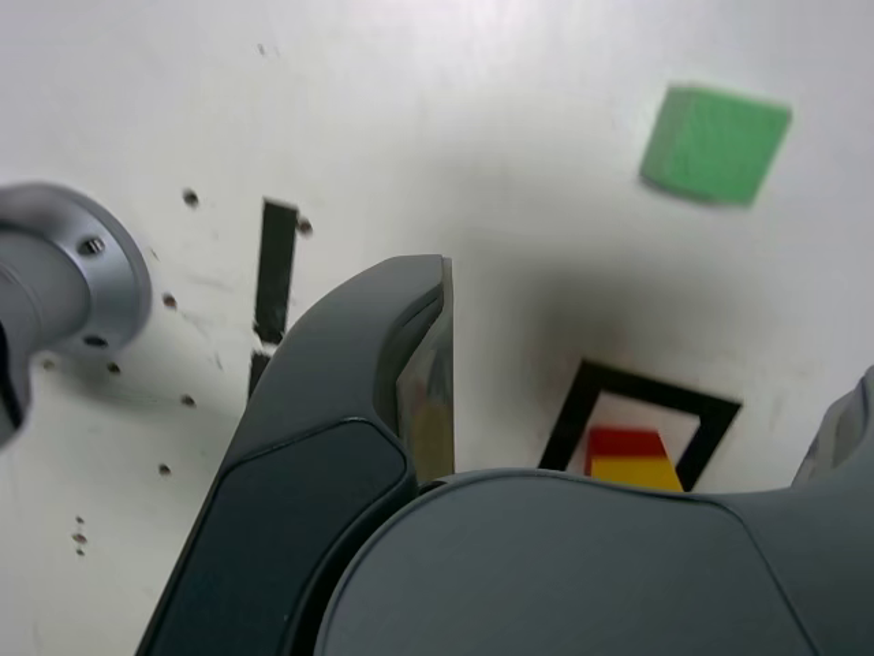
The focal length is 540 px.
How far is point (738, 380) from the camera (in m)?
0.296
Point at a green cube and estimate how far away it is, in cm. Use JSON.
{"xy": [714, 142], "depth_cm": 21.4}
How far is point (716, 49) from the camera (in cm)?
23.2
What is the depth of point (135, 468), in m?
0.375
